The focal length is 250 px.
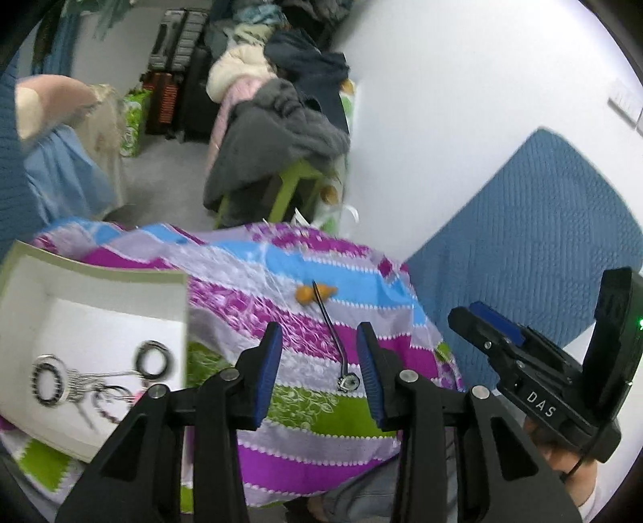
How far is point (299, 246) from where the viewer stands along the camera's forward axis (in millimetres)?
439

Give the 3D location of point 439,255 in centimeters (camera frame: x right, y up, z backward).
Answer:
(25.5, 2.0, -47.6)

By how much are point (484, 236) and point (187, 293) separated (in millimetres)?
487

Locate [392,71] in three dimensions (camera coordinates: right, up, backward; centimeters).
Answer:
(26.7, 70.3, -66.3)

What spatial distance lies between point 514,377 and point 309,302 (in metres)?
0.30

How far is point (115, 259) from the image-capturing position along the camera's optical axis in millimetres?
259

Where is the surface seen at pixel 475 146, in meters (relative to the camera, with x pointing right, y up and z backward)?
(0.359, 0.272, -0.434)

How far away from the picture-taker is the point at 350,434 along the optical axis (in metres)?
0.27

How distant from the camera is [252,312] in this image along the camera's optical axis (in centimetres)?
32.2

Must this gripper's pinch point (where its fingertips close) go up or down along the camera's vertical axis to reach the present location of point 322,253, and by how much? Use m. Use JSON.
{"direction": "up", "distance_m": 0.056}

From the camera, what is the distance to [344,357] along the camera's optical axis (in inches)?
13.52

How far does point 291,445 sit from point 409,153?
725 mm

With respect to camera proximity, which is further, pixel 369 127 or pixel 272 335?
pixel 369 127

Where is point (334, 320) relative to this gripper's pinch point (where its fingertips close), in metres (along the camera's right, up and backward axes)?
(0.026, -0.051, -0.248)

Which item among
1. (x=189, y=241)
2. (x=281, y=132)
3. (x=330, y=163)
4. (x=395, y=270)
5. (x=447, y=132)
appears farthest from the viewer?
(x=330, y=163)

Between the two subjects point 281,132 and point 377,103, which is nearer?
point 281,132

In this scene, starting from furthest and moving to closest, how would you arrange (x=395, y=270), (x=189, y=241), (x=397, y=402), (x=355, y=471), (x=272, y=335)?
(x=395, y=270) → (x=189, y=241) → (x=355, y=471) → (x=272, y=335) → (x=397, y=402)

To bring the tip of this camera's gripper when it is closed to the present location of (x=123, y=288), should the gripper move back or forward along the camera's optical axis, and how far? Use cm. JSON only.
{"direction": "forward", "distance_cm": 6.0}

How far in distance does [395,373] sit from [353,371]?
0.28 meters

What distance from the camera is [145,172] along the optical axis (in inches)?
37.43

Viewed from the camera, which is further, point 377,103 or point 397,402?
point 377,103

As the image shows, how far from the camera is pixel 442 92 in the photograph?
0.50 m

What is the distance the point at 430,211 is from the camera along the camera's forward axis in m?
0.57

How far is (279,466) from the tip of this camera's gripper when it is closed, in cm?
20.6

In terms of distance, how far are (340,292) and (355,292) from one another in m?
0.03

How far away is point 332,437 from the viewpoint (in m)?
0.26

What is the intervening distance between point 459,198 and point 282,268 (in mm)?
423
